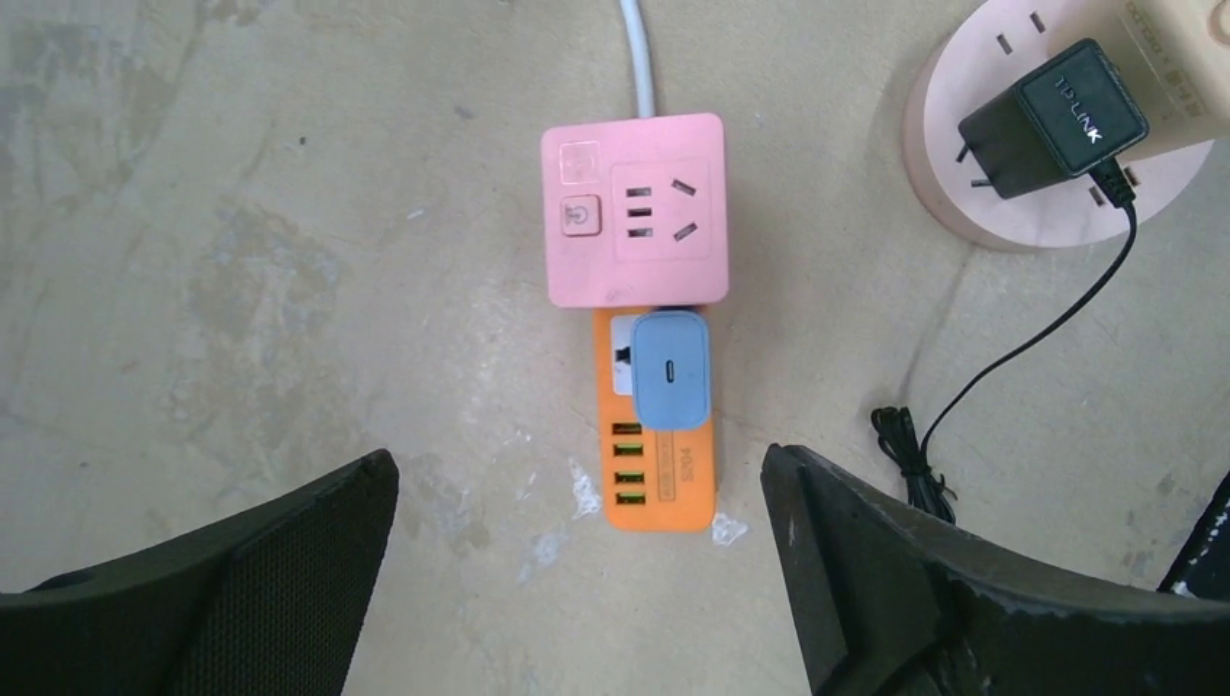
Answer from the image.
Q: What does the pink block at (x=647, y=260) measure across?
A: 5.8 centimetres
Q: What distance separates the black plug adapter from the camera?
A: 18.6 centimetres
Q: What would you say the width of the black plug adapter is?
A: 3.4 centimetres
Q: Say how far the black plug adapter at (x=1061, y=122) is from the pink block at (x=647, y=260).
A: 13.1 centimetres
